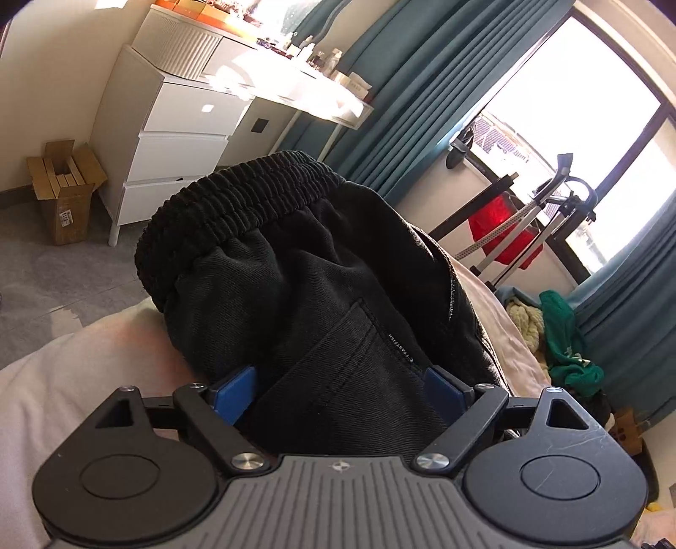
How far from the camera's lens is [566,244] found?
1.458 metres

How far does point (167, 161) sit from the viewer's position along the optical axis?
790mm

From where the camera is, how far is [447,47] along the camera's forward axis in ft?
4.029

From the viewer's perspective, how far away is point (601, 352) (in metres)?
1.341

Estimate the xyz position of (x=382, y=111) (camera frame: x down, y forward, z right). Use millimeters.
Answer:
(-982, 1502, 220)

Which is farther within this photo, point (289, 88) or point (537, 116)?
point (537, 116)

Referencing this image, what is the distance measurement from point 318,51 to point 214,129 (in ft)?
2.770

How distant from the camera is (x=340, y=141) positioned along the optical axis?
1.616m

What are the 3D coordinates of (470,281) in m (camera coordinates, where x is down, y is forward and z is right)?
(-0.022, 0.554, 0.238)

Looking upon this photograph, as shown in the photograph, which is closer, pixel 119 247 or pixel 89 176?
pixel 89 176

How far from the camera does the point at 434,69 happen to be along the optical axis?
51.81 inches

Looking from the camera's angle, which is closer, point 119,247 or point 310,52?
point 119,247

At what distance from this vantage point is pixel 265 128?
1.552 metres

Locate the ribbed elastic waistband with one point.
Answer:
[237,203]

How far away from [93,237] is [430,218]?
1597mm

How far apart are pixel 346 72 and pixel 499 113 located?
0.929m

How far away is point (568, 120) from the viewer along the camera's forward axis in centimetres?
128.7

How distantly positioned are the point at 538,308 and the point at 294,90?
4.799 feet
